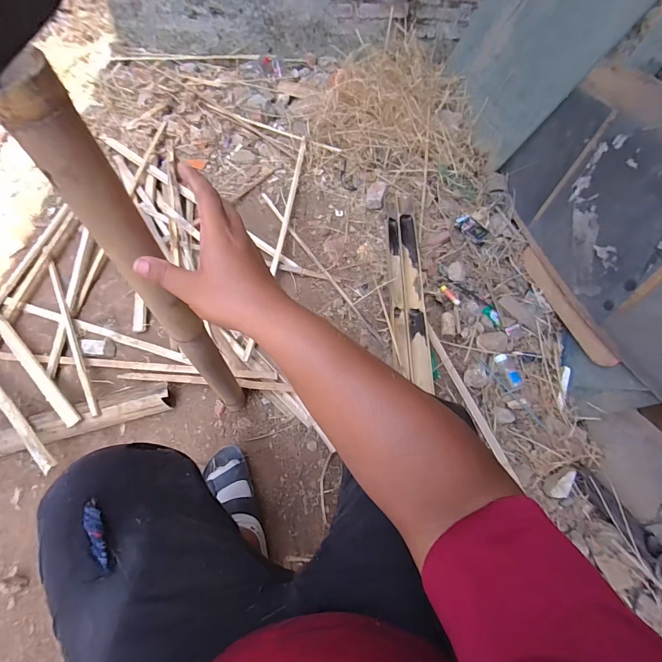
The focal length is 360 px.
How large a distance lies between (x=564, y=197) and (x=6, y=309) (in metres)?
1.597

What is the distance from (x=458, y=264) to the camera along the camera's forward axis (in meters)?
1.099

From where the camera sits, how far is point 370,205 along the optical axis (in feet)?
4.023

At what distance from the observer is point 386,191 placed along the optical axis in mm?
1254

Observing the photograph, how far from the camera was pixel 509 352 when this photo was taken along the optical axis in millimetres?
980

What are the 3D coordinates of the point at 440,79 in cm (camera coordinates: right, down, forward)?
(46.8, -107.7, 152.6)

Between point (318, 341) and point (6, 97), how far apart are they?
0.831ft

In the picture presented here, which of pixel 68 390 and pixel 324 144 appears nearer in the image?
pixel 68 390

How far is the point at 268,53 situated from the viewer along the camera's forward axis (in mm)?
1705

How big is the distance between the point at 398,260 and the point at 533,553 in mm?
953

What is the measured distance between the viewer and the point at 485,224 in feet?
3.866

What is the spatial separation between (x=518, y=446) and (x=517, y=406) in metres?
0.098

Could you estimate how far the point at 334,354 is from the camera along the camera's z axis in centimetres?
28.2

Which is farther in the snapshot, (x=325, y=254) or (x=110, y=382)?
(x=325, y=254)

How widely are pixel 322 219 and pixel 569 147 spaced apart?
2.507ft

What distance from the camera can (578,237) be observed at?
0.929 metres

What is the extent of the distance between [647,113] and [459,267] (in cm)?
52.5

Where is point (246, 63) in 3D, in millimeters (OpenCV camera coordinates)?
(-402, -1270, 1689)

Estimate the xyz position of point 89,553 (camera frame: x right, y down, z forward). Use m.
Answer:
(-0.245, 0.225, 0.361)

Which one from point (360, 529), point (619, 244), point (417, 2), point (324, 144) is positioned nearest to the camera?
point (360, 529)

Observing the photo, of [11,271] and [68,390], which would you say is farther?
[11,271]

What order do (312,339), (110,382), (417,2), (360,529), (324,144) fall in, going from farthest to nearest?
1. (417,2)
2. (324,144)
3. (110,382)
4. (360,529)
5. (312,339)

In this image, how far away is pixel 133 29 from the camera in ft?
5.466
